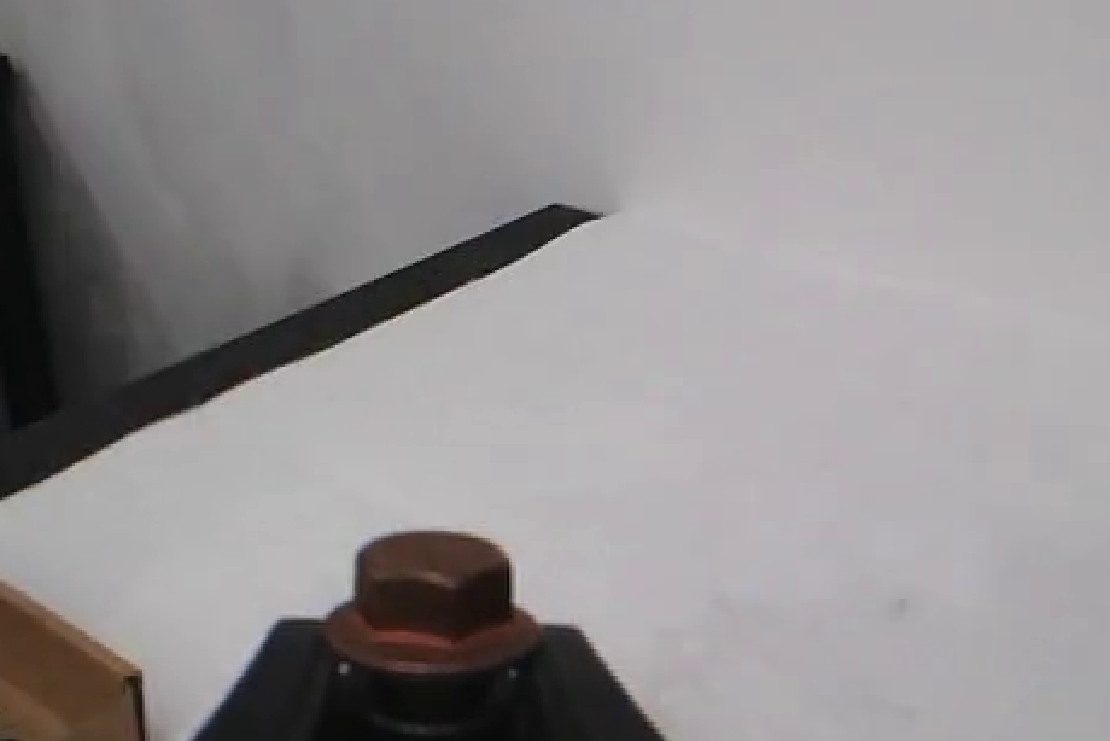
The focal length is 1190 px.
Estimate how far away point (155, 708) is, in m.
0.42
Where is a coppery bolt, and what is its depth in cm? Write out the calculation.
Location: (421, 582)
Opposite edges: (355, 586), (512, 586)
Apparent size = 512 − 355 = 157 px
True size ≈ 1.5 cm
Depth = focal length × true size / apparent size = 1190 × 1.5 / 157 = 11.4 cm
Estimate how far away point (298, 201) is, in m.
1.09
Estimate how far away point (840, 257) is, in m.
0.75
